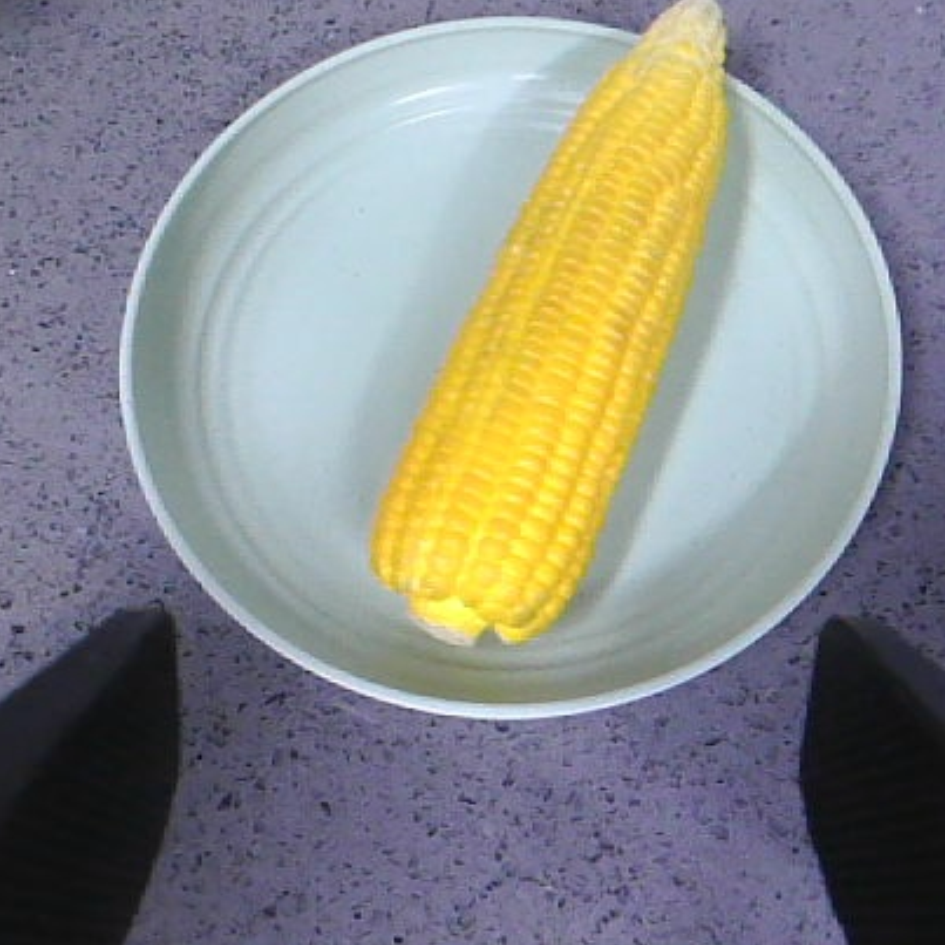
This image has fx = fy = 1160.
> What's the length of the vector from the pale plate located at (317,259) to the corn located at (510,470) in inches? No need to be exact. Answer in JSON.
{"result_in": 4}
> What's the camera depth reading for the pale plate located at (317,259) in inches? No need to be exact. Answer in JSON.
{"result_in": 13}
> Would a ruler show the corn located at (510,470) as wider than 1.1 inches? Answer in JSON.
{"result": true}
> How far away does the corn located at (510,470) sit from the point where this was shot in inches? No need to be exact. Answer in JSON.
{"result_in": 10}
